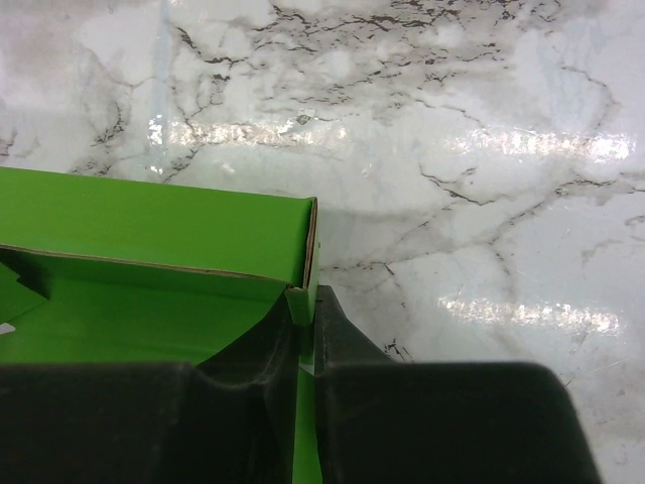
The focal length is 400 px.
> How much farther from the viewer is the point at <555, 263> than the point at <257, 458>?
A) 3 centimetres
B) 5 centimetres
C) 8 centimetres
D) 2 centimetres
C
> Find the depth of the point at <260, 72>.
A) 59 centimetres
B) 15 centimetres
C) 30 centimetres
D) 8 centimetres
B
> In terms of distance to the camera, which is greater: the point at <315, 22> or the point at <398, 449>?
A) the point at <398, 449>
B) the point at <315, 22>
B
> How far into the scene is the point at <527, 356>, counting from the camera?
A) 34 centimetres
B) 15 centimetres
C) 7 centimetres
D) 75 centimetres
B
> How far is the point at <257, 458> located from the point at <617, 351>?
A) 15 centimetres
B) 10 centimetres
C) 7 centimetres
D) 4 centimetres
A
